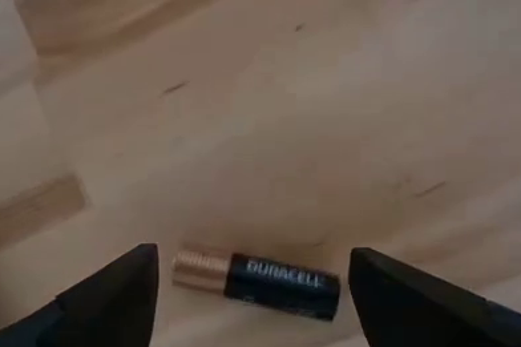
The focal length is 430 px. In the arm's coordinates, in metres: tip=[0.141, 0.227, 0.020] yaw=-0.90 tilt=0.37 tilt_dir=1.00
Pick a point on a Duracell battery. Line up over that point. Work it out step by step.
Duracell battery: at (298, 290)
Spot straight below the gripper: (256, 249)
Gap right in the image ≈ 0.013 m
Gap up in the image ≈ -0.011 m
Image right, in the arm's axes = (cos(yaw), sin(yaw)) = (cos(-0.90), sin(-0.90)) = (0.622, -0.783)
Image up, in the arm's axes = (-sin(yaw), cos(yaw)) = (0.783, 0.622)
Move = gap right * image right + gap up * image up = 0.013 * (0.622, -0.783) + (-0.011) * (0.783, 0.622) = (-0.001, -0.017) m
New position = tip + move = (0.141, 0.227) + (-0.001, -0.017) = (0.140, 0.210) m
Distance to move = sqrt((-0.001)^2 + (-0.017)^2) = 0.017 m
Lined up before the move (within 0.02 m)? 0.017 < 0.02, so yes
